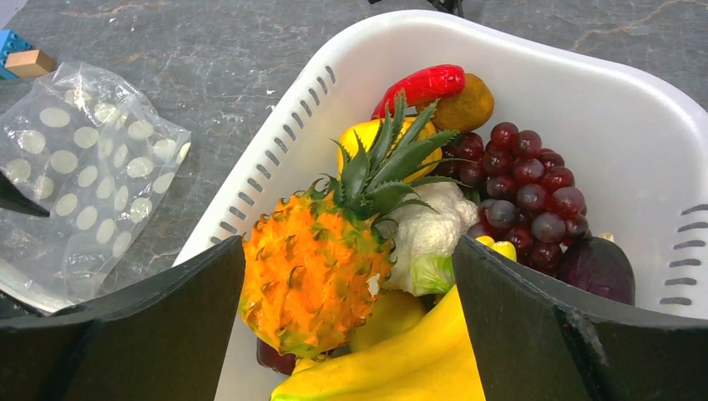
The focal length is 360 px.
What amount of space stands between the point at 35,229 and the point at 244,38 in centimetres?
35.7

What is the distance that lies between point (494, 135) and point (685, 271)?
140 millimetres

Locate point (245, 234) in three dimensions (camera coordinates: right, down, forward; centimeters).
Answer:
(-7.7, 2.3, 25.8)

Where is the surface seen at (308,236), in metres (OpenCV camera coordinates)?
(-0.026, 0.021, 0.215)

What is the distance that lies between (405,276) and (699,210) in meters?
0.179

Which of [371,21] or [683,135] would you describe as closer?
[683,135]

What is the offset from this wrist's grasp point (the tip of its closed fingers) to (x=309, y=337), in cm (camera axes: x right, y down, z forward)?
(-2.3, 6.2, 5.9)

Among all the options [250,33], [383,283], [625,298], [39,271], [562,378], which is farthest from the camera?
[250,33]

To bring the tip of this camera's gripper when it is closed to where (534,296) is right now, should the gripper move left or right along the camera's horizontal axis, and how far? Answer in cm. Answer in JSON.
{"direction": "right", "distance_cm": 4.4}

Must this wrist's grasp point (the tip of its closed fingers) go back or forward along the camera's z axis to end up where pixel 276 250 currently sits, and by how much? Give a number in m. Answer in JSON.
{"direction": "forward", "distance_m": 0.069}

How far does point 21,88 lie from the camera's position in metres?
0.527

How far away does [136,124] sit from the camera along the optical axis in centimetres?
46.5

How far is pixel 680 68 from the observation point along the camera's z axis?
39.6 centimetres

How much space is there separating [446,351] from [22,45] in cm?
72.0

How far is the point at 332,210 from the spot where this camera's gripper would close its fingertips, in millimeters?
78

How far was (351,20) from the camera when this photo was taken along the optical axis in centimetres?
48.4

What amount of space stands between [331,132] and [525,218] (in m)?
0.167

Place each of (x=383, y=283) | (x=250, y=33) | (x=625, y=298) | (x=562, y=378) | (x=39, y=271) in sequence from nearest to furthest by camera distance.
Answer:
(x=562, y=378) → (x=625, y=298) → (x=383, y=283) → (x=39, y=271) → (x=250, y=33)

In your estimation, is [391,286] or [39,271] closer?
[391,286]

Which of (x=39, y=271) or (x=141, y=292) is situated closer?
(x=141, y=292)

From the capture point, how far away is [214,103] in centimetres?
46.7

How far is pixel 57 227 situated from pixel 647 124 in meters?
0.594

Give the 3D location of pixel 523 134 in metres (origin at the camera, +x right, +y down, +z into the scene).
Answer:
(0.125, -0.049, 0.261)

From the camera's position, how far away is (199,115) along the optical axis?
1.521ft

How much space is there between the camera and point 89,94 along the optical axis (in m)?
0.476

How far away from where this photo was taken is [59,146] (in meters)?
0.474

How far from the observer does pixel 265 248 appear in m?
0.220
